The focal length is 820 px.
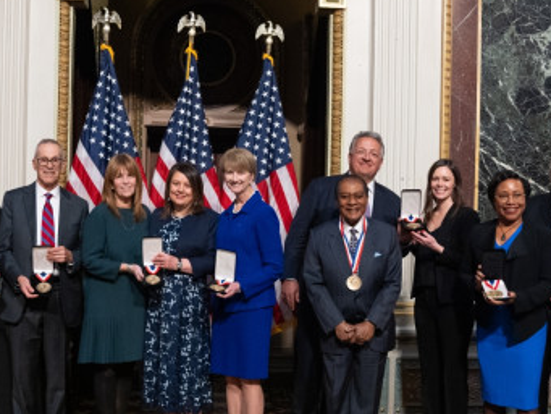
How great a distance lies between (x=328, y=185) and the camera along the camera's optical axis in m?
4.87

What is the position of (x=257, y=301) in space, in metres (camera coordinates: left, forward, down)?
(0.09, 4.29, 0.50)

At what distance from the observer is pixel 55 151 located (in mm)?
4458

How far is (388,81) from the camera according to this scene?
6059 millimetres

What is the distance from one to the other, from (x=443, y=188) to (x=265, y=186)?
1.72 meters

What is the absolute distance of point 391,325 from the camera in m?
4.43

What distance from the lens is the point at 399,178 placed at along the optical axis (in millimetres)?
6049

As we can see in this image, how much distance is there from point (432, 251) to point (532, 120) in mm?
2066

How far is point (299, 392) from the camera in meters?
4.84

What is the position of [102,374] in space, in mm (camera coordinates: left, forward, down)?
(958, 4482, 927)

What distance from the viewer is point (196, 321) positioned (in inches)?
174

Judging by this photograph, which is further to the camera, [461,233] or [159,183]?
[159,183]

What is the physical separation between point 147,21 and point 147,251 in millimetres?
4797

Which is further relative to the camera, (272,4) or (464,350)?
(272,4)

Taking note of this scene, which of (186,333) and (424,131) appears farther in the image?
(424,131)

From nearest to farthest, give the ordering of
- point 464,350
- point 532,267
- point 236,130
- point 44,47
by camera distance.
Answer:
point 532,267, point 464,350, point 44,47, point 236,130

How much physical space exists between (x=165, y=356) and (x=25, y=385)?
798 mm

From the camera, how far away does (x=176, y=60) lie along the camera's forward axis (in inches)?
335

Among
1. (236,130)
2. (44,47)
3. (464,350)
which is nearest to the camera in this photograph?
(464,350)

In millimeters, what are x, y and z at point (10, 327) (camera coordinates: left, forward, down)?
(1448, 4422, 657)

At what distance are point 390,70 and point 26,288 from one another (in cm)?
313

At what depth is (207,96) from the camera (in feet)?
28.0

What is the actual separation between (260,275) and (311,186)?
0.86m
